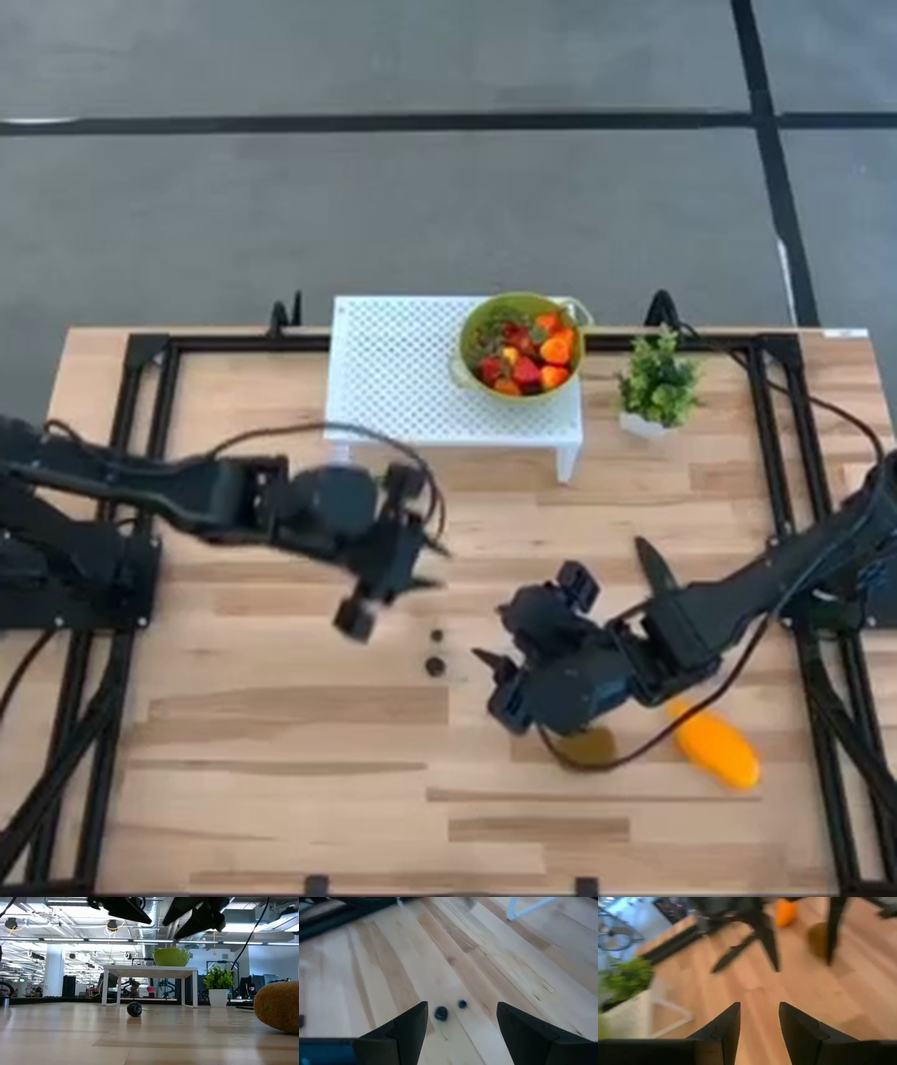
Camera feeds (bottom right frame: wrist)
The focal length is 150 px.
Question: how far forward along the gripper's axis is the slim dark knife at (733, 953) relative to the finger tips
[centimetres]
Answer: About 32.5 centimetres, forward only.

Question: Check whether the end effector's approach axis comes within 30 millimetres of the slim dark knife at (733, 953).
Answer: nope

